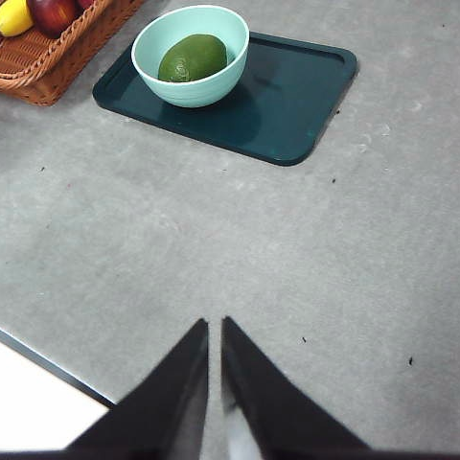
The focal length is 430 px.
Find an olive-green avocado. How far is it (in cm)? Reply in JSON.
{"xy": [192, 57], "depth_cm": 43.2}
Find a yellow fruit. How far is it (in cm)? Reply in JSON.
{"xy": [12, 16], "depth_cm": 55.0}
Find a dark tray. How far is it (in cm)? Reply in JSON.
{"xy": [282, 105], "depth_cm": 45.1}
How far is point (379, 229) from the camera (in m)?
0.365
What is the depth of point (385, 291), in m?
0.336
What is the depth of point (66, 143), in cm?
48.0
